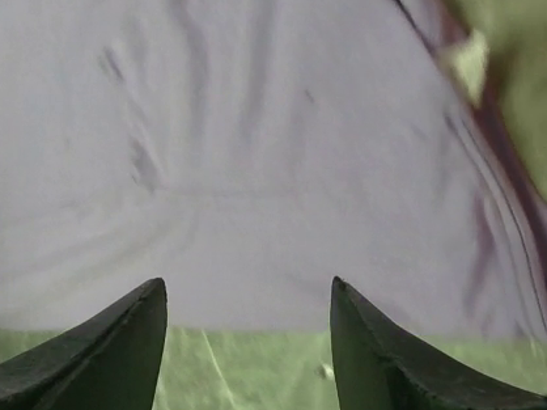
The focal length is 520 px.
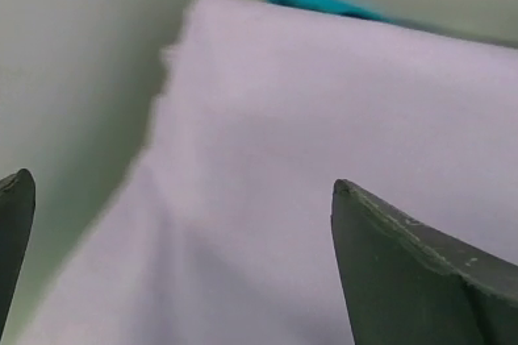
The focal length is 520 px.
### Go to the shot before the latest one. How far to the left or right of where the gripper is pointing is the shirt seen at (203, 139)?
left 34 millimetres

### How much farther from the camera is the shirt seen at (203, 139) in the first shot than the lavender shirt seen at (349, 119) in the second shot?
98 millimetres

